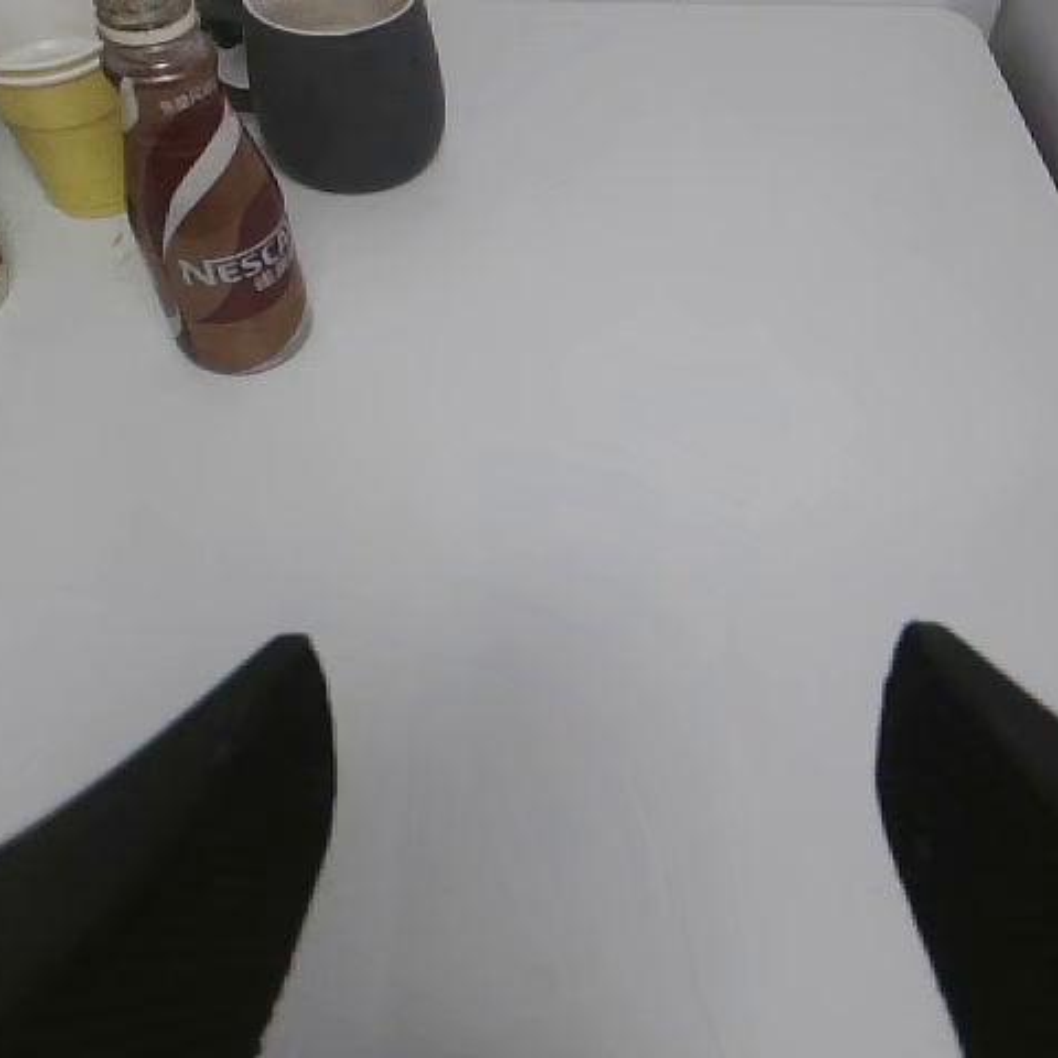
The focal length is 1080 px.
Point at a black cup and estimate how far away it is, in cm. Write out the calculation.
Position in the image: (347, 82)
Opposite edges: (252, 96), (444, 96)
Apparent size = 444 - 252 = 192 px
Physical size ≈ 8.7 cm
Distance = focal length * physical size / apparent size = 1080 * 8.7 / 192 = 48.9 cm
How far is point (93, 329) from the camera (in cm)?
46.5
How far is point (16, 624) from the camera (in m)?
0.378
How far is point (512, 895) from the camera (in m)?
0.330
